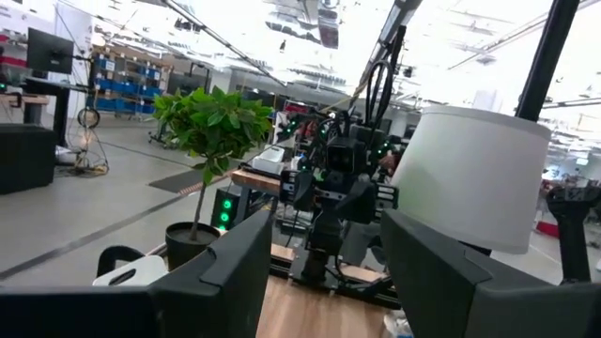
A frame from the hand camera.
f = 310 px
* **closer to viewer the white basket @ (x=131, y=272) vs pixel (x=175, y=254):** the white basket @ (x=131, y=272)
* **closer one (pixel (x=310, y=82), pixel (x=388, y=222)):** pixel (x=388, y=222)
* **pixel (x=415, y=267) camera distance:** 8.0 centimetres
* **pixel (x=460, y=197) distance from lens:** 48.1 centimetres
* **pixel (x=53, y=53) vs pixel (x=137, y=110) farther:** pixel (x=137, y=110)
